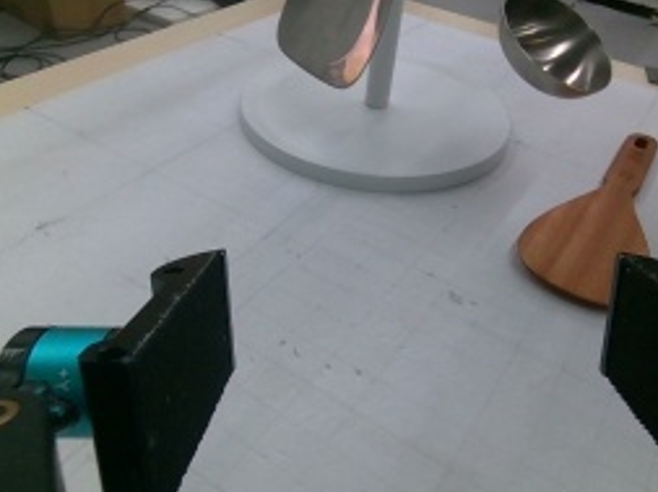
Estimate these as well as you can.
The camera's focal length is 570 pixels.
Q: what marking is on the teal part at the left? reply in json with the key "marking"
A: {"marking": "+Y"}
Q: The bowl at (x=555, y=37) length? Use a full sentence.
A: The object referred to as the bowl at (x=555, y=37) is roughly 6.9 cm long.
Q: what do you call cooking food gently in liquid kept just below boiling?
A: simmering
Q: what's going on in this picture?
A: a gripper with two black jaws is over a white work surface, with a wooden paddle-shaped utensil lying on it and metal utensils hanging by a white stand with a round base.
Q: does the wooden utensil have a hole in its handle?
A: yes, near the end
